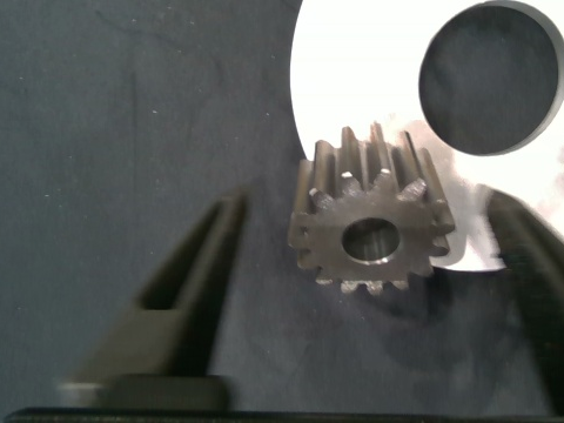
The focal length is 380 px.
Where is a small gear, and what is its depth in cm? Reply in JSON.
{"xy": [351, 195], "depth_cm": 9.9}
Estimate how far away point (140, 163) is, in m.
0.15
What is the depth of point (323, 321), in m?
0.16
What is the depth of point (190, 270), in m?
0.09
